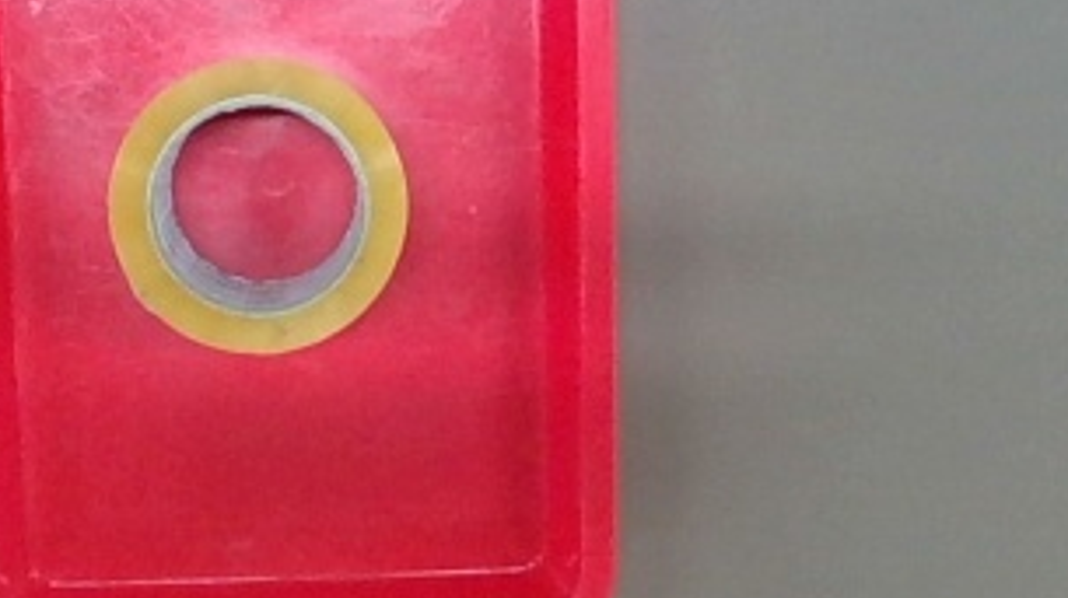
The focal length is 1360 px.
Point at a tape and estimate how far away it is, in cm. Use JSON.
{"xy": [243, 316], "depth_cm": 50.5}
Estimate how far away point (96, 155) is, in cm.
55.0
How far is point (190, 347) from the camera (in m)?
0.56
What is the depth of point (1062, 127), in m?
0.56
